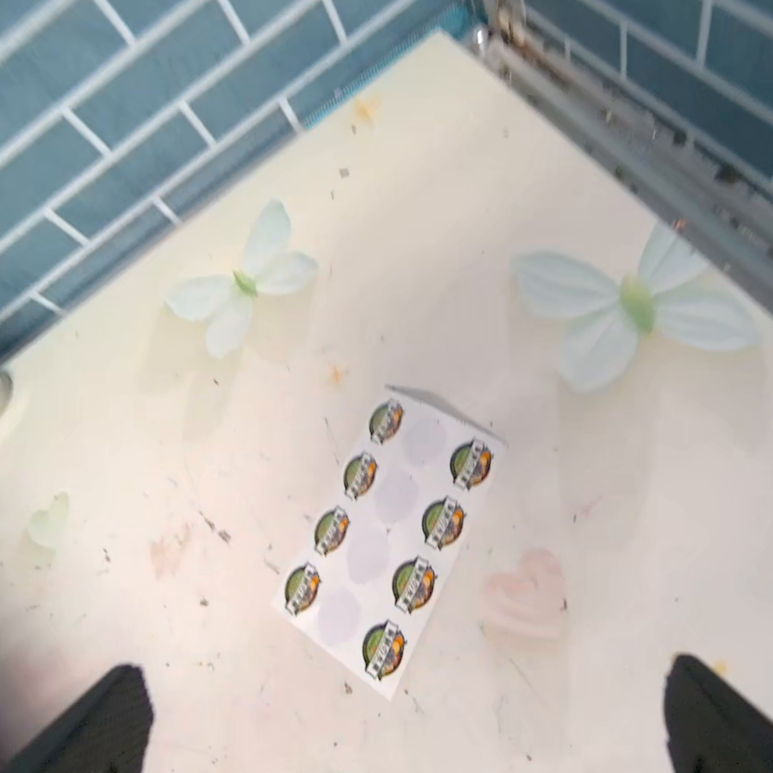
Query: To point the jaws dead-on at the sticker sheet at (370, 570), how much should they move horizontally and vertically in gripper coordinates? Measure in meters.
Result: 0.011 meters left, 0.105 meters down
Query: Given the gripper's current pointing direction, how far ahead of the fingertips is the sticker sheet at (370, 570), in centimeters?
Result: 13.0 centimeters
